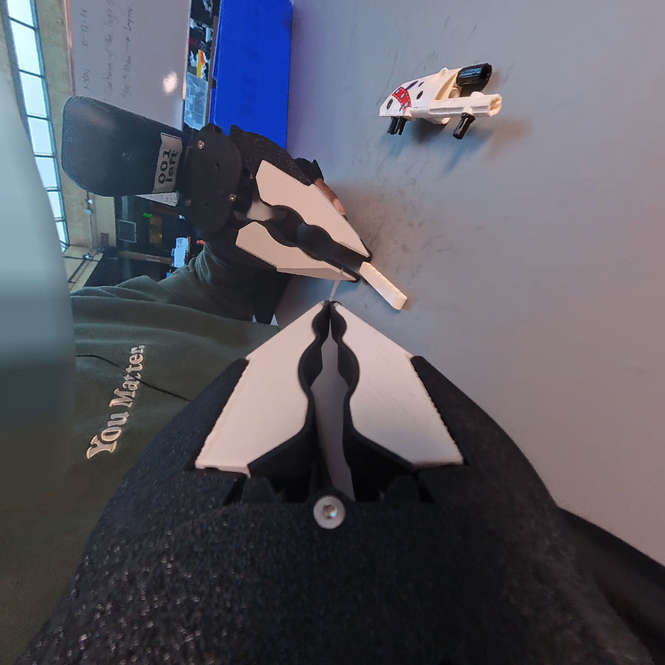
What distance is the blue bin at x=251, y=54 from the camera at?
Around 40.3 centimeters.
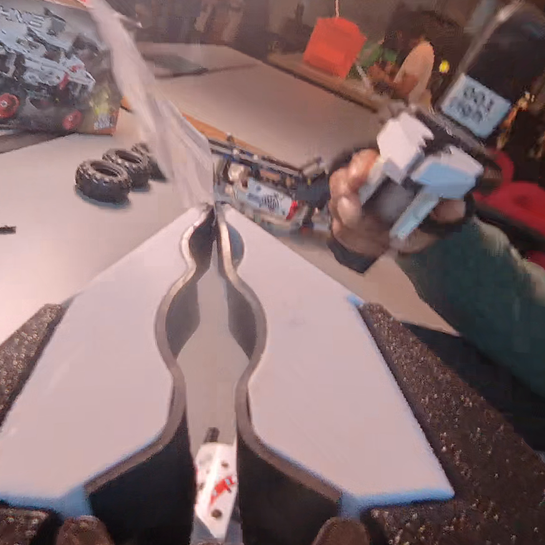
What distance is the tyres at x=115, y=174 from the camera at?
Around 50.6 centimeters.
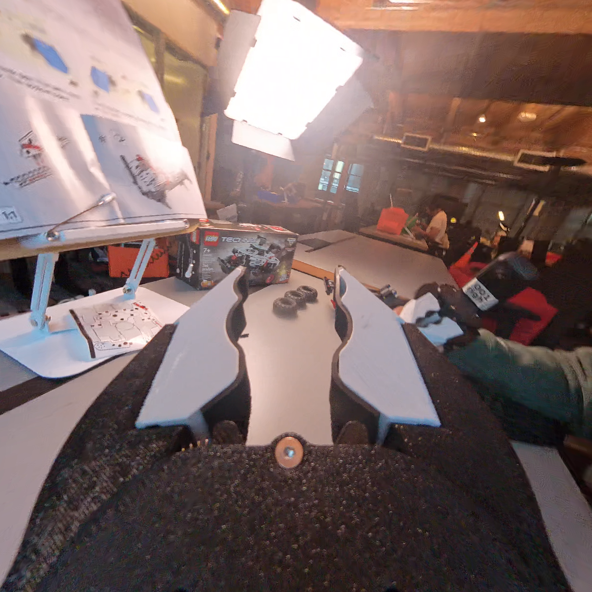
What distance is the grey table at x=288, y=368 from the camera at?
Around 39.0 centimeters.
